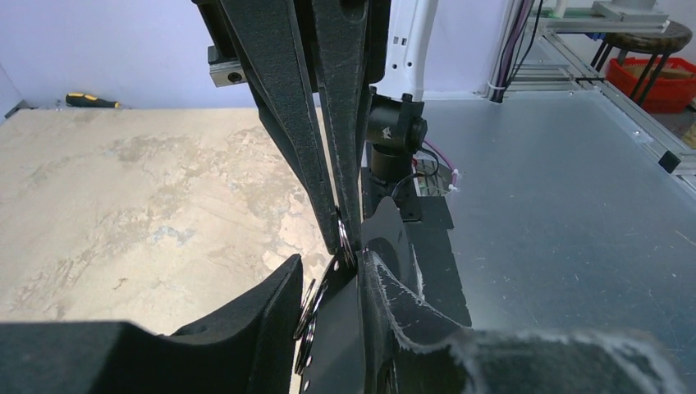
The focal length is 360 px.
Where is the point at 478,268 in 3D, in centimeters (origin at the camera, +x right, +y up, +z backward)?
(15.9, -8.9, -44.5)

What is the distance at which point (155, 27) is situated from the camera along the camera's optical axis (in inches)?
26.72

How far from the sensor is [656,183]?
0.565 m

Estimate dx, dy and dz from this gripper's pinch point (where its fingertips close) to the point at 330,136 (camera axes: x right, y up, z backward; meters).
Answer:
(0.000, 0.045, 0.033)

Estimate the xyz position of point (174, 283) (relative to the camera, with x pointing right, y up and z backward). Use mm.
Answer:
(-219, -105, -433)

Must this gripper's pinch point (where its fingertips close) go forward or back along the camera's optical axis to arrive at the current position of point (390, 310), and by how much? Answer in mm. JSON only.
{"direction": "back", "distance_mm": 58}

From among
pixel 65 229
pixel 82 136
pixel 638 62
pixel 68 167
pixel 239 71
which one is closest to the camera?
pixel 239 71

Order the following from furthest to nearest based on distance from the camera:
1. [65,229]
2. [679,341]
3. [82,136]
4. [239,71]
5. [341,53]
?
[82,136] → [65,229] → [679,341] → [239,71] → [341,53]

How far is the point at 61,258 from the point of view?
1.504ft

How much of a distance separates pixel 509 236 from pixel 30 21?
0.936 meters

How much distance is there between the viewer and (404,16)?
41.4 centimetres

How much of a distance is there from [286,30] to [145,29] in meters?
0.748

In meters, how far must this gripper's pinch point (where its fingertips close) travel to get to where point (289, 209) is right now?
0.389

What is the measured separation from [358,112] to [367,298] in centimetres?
6.3

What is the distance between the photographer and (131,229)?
1.627 ft

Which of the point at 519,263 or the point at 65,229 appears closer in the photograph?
the point at 519,263

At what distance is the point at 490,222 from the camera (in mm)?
503

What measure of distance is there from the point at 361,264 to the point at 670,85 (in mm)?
2453

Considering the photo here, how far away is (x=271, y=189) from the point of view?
22.05 inches

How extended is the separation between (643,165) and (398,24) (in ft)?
1.644

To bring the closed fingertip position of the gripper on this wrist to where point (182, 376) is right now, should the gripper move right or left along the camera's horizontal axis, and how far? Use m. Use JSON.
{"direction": "left", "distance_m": 0.016}

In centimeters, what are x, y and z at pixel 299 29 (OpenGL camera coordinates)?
(-1.6, 5.2, -10.8)

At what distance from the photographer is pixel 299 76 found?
4.22 inches

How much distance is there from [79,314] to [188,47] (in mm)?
532

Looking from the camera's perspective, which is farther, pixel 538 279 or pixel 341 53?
pixel 538 279

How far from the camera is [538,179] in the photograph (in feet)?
1.877
